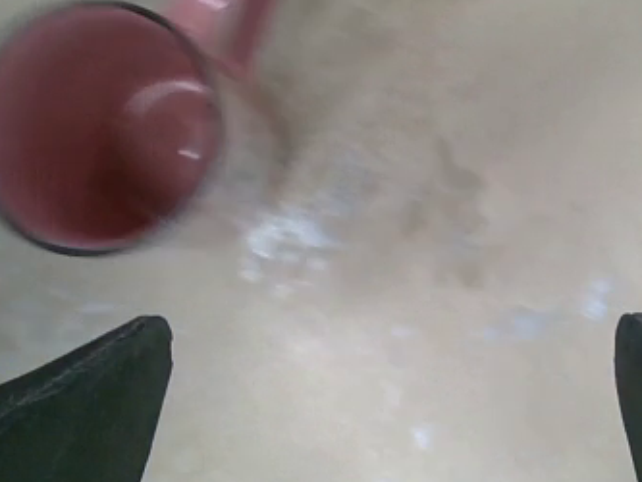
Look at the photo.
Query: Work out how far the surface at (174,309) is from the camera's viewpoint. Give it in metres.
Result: 0.383 m
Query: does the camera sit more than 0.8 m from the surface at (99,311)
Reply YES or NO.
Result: NO
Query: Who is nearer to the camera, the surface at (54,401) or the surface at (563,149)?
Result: the surface at (54,401)
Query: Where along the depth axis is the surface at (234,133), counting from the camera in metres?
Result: 0.272 m
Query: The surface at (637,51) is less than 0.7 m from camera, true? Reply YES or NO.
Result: YES
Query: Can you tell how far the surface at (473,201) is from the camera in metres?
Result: 0.361 m
